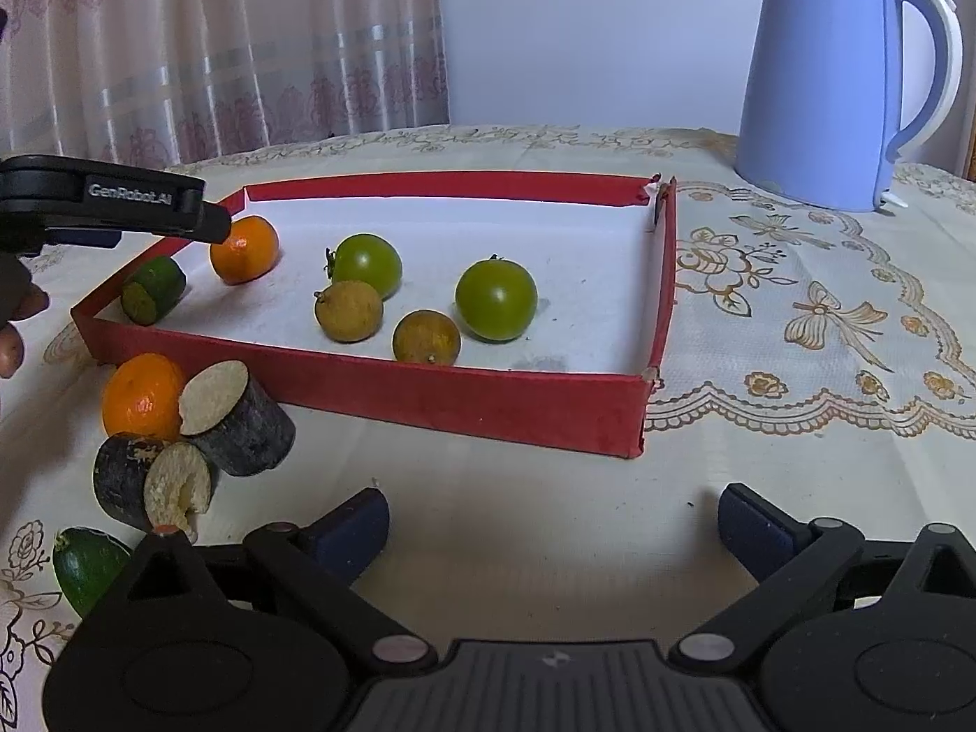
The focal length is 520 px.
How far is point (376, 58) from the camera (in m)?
1.074
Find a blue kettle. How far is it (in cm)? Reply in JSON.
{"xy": [824, 140], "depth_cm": 36.6}
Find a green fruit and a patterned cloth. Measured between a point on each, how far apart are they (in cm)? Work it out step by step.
Green fruit: at (494, 297), depth: about 21.1 cm
Patterned cloth: at (929, 354), depth: about 22.1 cm
Gap across the image: about 22.0 cm
Depth gap = 22.1 - 21.1 = 1.0 cm
Straight-line distance = sqrt(gap across the image^2 + depth gap^2) = sqrt(22.0^2 + 1.0^2) = 22.0 cm
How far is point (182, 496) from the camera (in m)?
0.141
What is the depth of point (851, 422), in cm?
18.5
